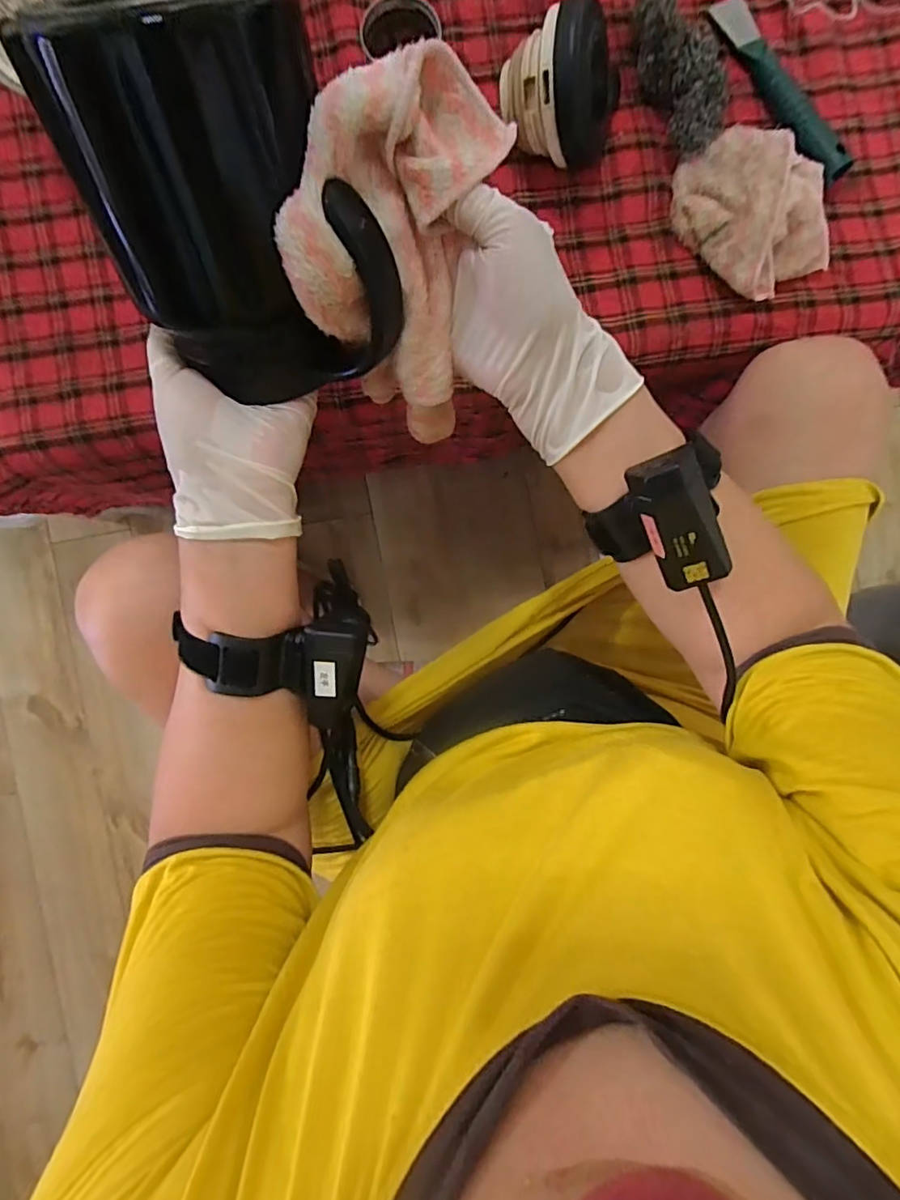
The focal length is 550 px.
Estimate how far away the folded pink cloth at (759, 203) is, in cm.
41.1
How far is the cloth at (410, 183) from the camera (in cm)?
28.6
